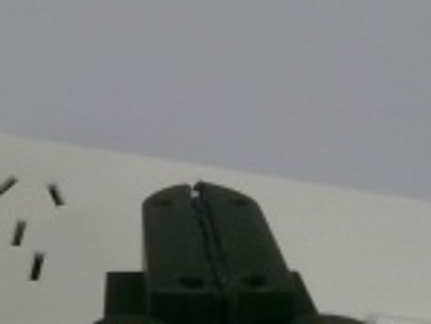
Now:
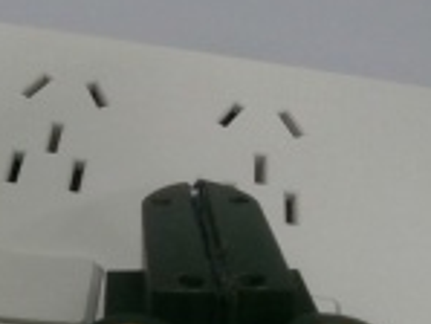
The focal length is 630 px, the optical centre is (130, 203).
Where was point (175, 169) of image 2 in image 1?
[119, 260]
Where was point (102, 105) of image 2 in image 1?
[60, 204]
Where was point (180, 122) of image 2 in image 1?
[126, 219]
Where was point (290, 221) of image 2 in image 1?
hidden
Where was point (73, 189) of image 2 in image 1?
[33, 278]
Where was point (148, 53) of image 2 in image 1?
[101, 157]
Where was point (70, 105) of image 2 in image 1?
[33, 204]
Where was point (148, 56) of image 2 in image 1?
[101, 160]
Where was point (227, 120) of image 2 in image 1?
hidden
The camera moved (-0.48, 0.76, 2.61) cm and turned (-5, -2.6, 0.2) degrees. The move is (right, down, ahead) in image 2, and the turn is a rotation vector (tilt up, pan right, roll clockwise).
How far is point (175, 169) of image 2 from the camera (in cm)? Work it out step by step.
Same point in image 1: (119, 260)
Lens distortion: small
Without the rotation = (119, 260) rotated by (5, 2.6, -0.2) degrees = (148, 205)
Shift in y = 205 - 169 = 36 px
Pixels from centre = 205 - 203 = 2 px
Depth = (focal length * move down - pixels from centre * move ahead) / shift = (630 * 0.76 - 2 * 2.61) / 36 = (478.8 - 5.22) / 36 = 473.58 / 36 = 13.2 cm
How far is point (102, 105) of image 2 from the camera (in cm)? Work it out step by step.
Same point in image 1: (60, 204)
Lens distortion: small
Without the rotation = (60, 204) rotated by (5, 2.6, -0.2) degrees = (89, 149)
Shift in y = 149 - 105 = 44 px
Pixels from centre = 149 - 203 = -54 px
Depth = (focal length * move down - pixels from centre * move ahead) / shift = (630 * 0.76 - (-54) * 2.61) / 44 = (478.8 - (-140.94)) / 44 = 619.74 / 44 = 14.1 cm
